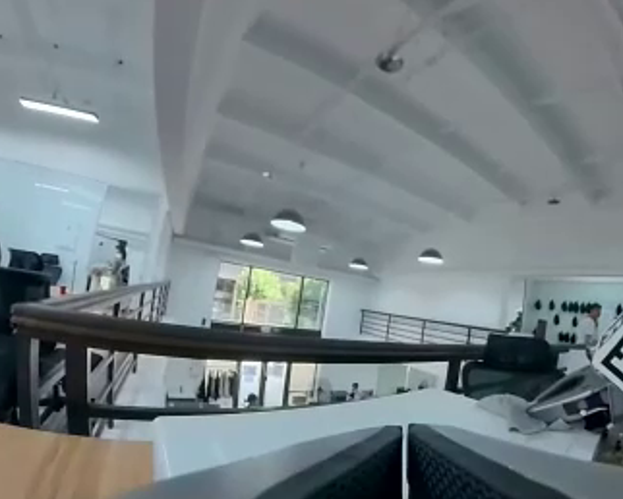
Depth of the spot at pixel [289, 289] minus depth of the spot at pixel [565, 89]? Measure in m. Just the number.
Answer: 4.74
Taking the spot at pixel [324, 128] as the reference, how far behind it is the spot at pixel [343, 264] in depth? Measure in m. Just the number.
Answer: 2.44
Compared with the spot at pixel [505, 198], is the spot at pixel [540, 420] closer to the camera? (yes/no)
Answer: yes
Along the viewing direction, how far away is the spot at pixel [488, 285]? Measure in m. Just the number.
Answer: 4.82
